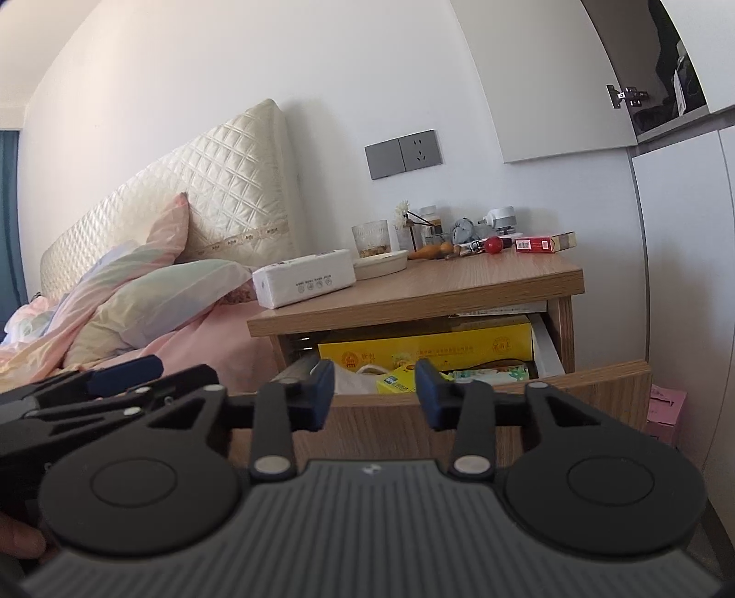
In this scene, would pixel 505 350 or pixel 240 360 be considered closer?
pixel 505 350

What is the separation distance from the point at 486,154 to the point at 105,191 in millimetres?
1444

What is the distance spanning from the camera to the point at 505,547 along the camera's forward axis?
36mm

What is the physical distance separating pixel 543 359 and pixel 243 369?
424 millimetres

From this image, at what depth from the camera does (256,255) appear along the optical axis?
750 millimetres

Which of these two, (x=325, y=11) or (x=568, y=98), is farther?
(x=325, y=11)

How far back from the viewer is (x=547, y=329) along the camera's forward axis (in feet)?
1.234

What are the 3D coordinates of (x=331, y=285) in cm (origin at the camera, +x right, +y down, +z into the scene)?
(-6.0, 0.1, 49.0)

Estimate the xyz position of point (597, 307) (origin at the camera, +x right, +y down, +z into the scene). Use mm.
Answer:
(534, 55, 686)

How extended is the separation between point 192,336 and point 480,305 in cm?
41.9

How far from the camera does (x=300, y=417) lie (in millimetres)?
84

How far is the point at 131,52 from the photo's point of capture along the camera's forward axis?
0.930 meters

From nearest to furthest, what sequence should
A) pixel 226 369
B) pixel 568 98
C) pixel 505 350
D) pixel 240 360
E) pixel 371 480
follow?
pixel 371 480
pixel 505 350
pixel 226 369
pixel 240 360
pixel 568 98

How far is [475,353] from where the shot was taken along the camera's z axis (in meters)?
0.388

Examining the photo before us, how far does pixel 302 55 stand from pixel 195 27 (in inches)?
20.57

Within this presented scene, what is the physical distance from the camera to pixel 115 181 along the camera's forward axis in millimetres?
1051

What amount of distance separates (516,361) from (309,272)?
0.974 ft

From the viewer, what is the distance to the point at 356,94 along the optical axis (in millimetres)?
753

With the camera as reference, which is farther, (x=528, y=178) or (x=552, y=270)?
(x=528, y=178)

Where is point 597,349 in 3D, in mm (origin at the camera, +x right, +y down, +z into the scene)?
(556, 160, 701)

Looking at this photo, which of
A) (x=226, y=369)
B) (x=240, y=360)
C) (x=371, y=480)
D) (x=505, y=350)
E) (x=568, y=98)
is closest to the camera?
(x=371, y=480)

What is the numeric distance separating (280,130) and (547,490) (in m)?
0.878

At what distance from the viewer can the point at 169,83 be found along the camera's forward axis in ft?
2.938
